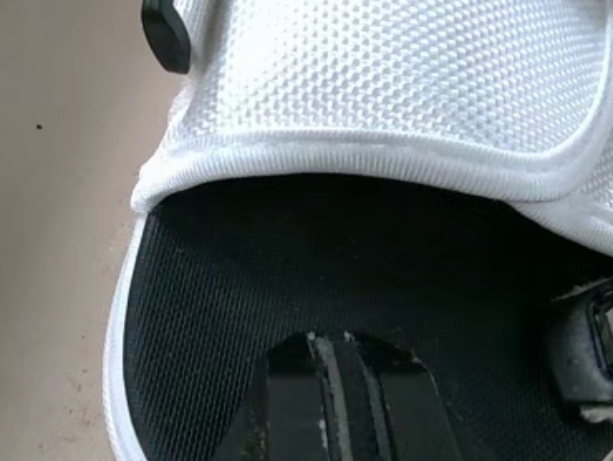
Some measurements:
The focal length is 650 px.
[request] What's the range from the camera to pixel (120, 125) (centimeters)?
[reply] 14.7 centimeters
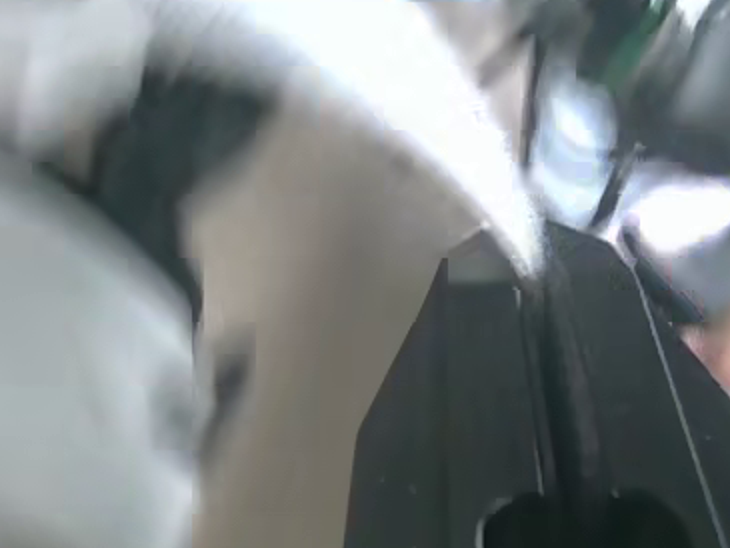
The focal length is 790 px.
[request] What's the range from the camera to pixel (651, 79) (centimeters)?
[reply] 32.9 centimeters
